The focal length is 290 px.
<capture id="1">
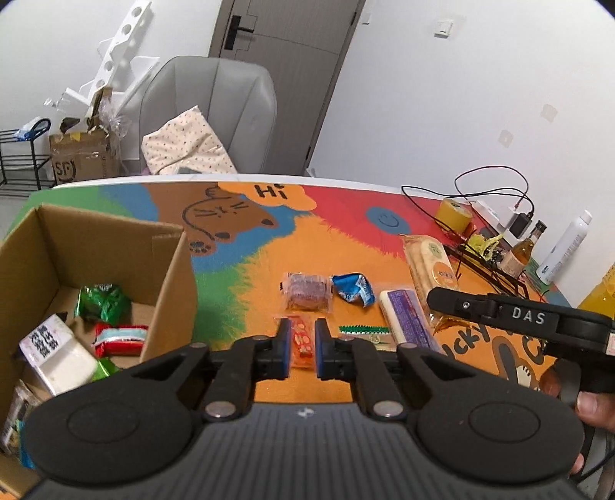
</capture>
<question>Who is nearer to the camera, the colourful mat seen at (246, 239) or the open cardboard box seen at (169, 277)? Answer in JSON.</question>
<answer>{"value": "open cardboard box"}</answer>
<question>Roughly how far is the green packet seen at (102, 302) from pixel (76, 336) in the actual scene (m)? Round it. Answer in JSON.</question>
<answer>{"value_m": 0.05}</answer>
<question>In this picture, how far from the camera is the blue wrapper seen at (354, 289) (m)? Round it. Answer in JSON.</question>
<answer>{"value_m": 0.32}</answer>
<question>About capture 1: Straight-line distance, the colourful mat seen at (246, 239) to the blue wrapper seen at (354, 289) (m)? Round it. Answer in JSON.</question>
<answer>{"value_m": 0.15}</answer>
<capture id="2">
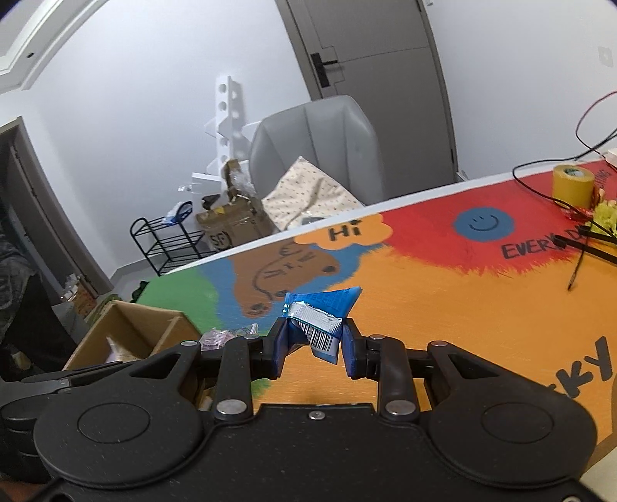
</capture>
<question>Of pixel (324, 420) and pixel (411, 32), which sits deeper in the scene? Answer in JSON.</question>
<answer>{"value": "pixel (411, 32)"}</answer>
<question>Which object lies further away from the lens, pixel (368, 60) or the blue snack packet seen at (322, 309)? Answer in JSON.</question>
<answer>{"value": "pixel (368, 60)"}</answer>
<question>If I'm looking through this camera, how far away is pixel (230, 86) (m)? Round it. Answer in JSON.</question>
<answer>{"value_m": 1.53}</answer>
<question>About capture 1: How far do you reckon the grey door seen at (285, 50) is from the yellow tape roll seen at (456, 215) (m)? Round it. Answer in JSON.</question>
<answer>{"value_m": 1.60}</answer>
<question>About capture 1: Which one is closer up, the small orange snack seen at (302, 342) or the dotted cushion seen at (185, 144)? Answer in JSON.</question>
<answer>{"value": "small orange snack"}</answer>
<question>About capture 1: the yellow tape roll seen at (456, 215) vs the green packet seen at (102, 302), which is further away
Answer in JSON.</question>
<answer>{"value": "yellow tape roll"}</answer>
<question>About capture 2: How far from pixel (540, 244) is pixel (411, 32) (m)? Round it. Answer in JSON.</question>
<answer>{"value_m": 1.75}</answer>
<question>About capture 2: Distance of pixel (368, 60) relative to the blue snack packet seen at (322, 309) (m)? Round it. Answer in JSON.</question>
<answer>{"value_m": 1.85}</answer>
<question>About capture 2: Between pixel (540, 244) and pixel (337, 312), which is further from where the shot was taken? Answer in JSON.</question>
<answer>{"value": "pixel (540, 244)"}</answer>
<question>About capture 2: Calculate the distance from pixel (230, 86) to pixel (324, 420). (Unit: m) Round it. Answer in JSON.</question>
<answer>{"value_m": 1.91}</answer>
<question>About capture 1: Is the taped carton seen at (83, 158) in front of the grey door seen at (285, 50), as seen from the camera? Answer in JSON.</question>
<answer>{"value": true}</answer>
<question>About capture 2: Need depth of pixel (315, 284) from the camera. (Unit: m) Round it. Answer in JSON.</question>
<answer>{"value_m": 0.39}</answer>
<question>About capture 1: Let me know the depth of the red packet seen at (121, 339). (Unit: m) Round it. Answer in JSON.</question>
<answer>{"value_m": 0.19}</answer>
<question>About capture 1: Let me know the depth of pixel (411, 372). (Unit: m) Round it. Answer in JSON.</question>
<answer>{"value_m": 0.08}</answer>
